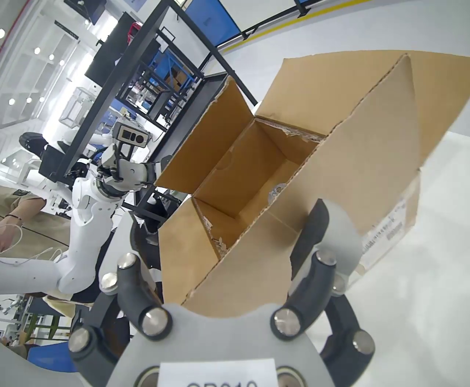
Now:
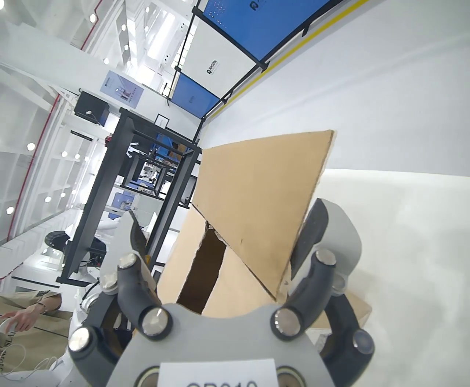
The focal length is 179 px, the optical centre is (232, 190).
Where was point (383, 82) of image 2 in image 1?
hidden
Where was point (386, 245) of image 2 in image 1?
[427, 183]
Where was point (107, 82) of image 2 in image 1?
out of view
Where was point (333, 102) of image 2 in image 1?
hidden
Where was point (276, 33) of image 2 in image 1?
out of view
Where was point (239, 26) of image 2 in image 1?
out of view
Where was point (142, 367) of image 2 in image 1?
on the gripper
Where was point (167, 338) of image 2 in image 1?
on the gripper
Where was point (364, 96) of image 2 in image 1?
hidden
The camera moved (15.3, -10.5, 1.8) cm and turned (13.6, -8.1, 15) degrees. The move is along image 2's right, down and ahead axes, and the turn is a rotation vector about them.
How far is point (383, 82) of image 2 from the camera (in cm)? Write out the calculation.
Match in image 1: hidden, so can't triangulate
Estimated depth ≈ 87.5 cm
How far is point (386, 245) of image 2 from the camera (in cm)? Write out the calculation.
Match in image 1: (427, 183)
Lens distortion: too large to triangulate
Estimated depth ≈ 20.1 cm
